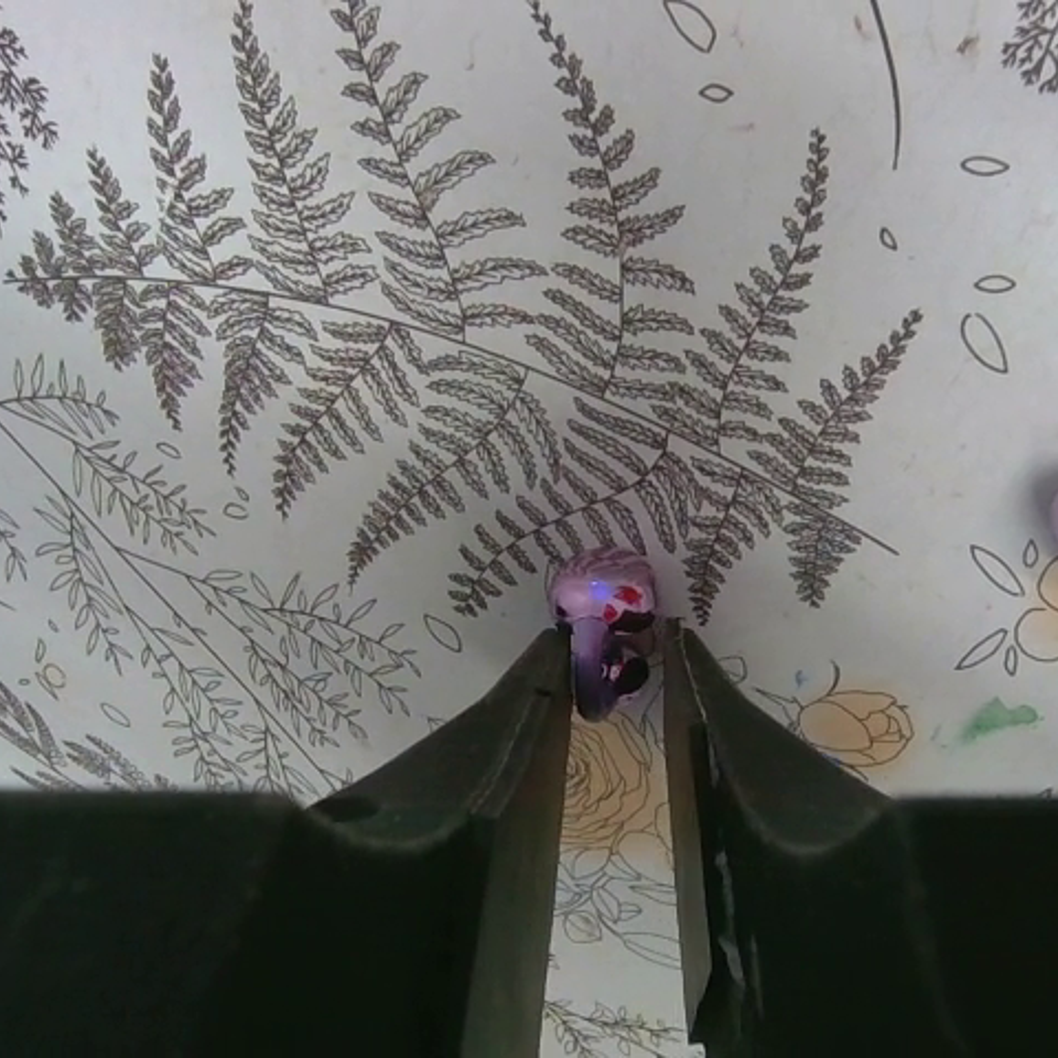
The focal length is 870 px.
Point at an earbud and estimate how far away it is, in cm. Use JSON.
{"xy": [602, 589], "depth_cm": 14.2}
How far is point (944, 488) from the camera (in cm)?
13.2
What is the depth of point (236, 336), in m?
0.151
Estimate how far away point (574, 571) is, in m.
0.146
